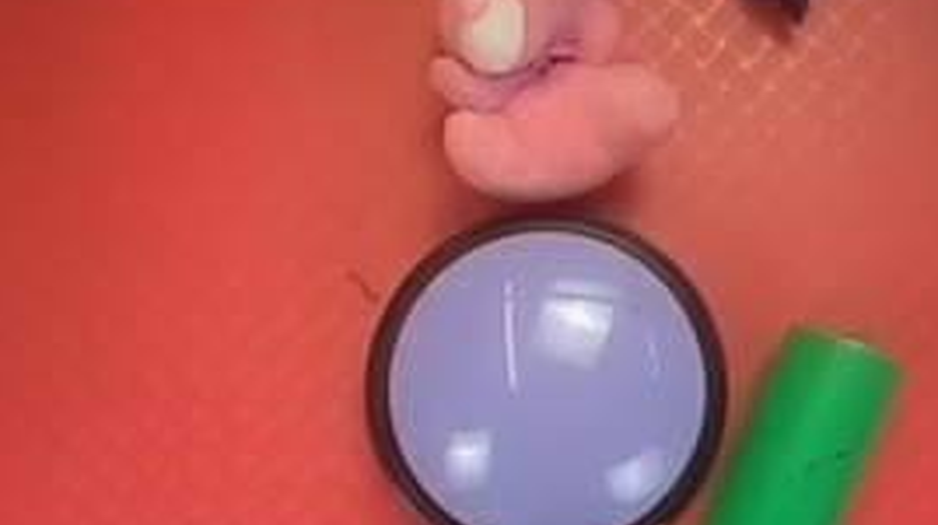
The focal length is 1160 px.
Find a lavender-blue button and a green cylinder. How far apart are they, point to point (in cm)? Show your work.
Lavender-blue button: pixel (540, 386), depth ≈ 25.0 cm
Green cylinder: pixel (796, 467), depth ≈ 26.2 cm
Difference in the image plane ≈ 6.0 cm
Depth difference = 26.2 - 25.0 = 1.2 cm
Straight-line distance = sqrt(difference in the image plane^2 + depth difference^2) = sqrt(6.0^2 + 1.2^2) = 6.1 cm
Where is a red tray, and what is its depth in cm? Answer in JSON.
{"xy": [78, 190], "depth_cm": 28.5}
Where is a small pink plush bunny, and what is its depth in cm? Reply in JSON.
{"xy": [533, 68], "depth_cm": 25.5}
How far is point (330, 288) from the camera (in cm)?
28.5
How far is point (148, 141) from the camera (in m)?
0.286
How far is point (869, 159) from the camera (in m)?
0.291
